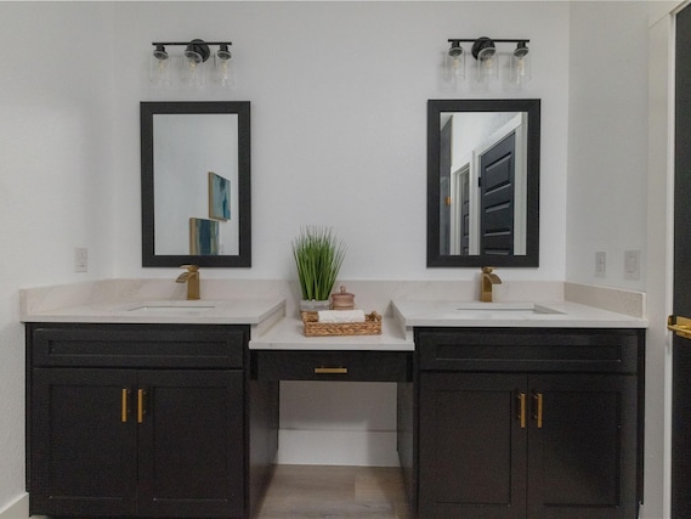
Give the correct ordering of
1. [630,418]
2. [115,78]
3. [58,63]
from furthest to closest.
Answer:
[115,78], [58,63], [630,418]

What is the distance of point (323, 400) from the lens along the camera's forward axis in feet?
6.69

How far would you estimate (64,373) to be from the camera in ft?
4.93

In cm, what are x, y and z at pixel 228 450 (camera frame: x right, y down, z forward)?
(-42, 68, 148)

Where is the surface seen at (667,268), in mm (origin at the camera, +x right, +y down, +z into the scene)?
(1054, 28, 1314)

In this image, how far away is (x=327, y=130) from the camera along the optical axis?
2005 millimetres

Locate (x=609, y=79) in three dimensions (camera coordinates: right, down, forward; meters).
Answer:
(1.07, -0.73, 1.63)

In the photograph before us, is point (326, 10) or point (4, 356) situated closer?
point (4, 356)

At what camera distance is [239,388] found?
1.47 meters

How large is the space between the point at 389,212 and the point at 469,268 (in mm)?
477

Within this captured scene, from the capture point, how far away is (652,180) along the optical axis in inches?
54.0

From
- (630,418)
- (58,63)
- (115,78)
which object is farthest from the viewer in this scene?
(115,78)

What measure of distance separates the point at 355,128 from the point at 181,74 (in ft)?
2.93

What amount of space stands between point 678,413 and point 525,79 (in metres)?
1.54

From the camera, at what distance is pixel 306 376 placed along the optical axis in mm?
1470

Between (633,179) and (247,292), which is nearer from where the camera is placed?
(633,179)

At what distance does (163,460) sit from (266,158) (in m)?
1.36

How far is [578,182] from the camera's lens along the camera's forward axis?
6.12 ft

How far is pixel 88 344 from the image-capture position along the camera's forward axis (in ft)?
4.93

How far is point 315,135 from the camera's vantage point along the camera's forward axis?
2008 millimetres

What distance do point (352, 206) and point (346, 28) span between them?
863mm

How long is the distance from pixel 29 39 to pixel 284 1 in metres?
1.08

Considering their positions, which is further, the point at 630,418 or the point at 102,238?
the point at 102,238
